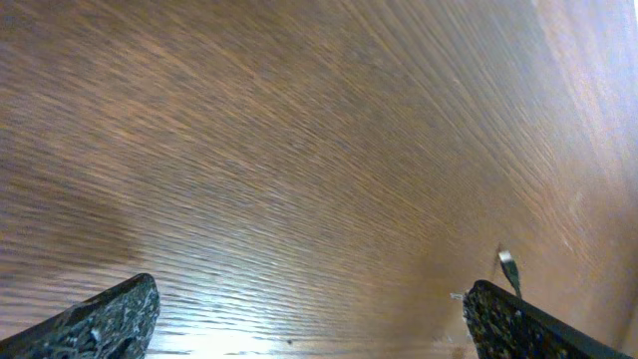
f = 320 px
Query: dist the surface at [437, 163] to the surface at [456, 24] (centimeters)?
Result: 7.5 centimeters
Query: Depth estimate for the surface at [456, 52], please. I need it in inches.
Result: 7.0 inches
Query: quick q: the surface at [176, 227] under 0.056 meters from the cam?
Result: no
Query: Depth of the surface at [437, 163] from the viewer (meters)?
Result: 0.187 meters
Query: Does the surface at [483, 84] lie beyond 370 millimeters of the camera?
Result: no
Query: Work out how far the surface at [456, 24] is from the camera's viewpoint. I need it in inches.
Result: 6.8 inches
